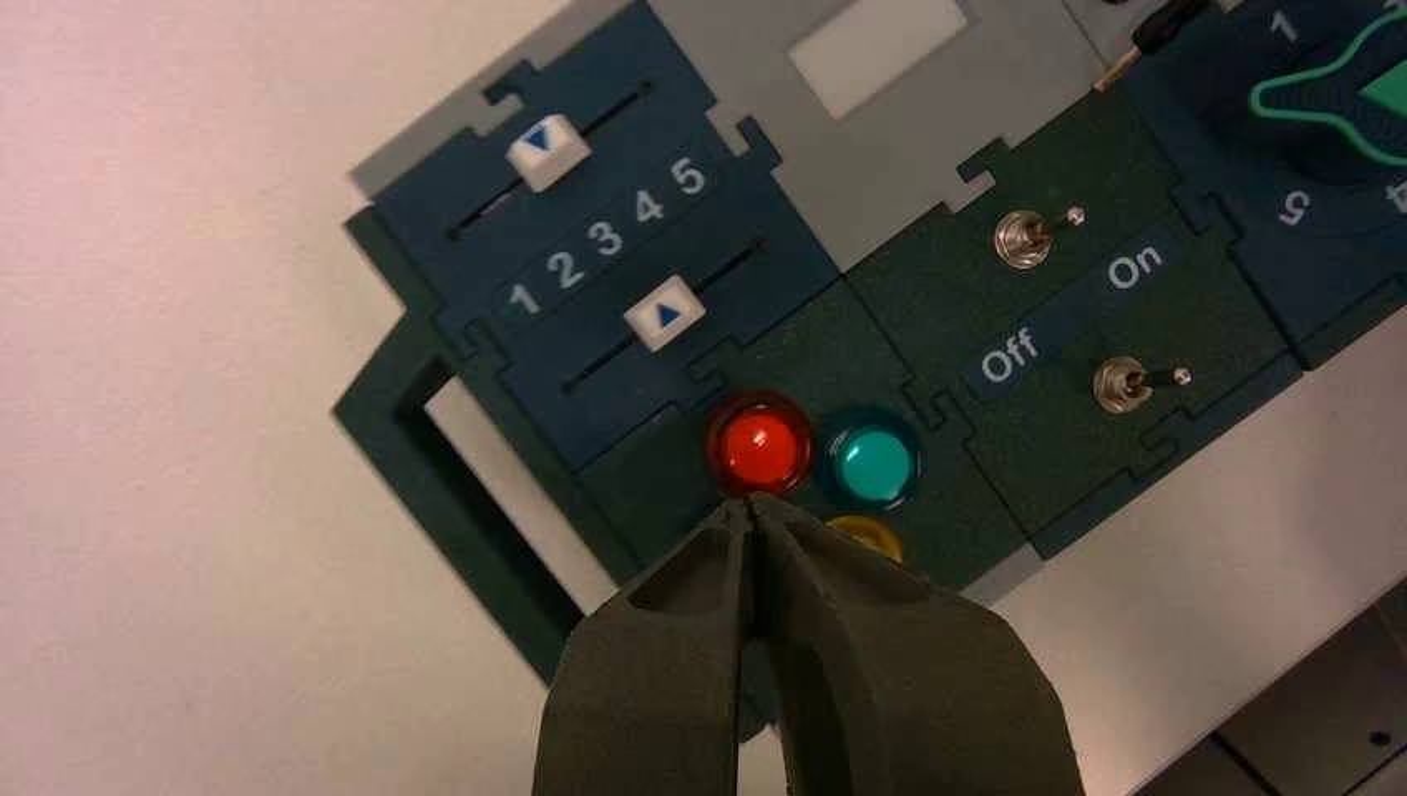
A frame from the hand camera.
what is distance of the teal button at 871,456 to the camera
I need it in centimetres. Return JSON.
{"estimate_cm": 20.5}
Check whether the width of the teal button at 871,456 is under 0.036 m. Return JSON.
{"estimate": true}
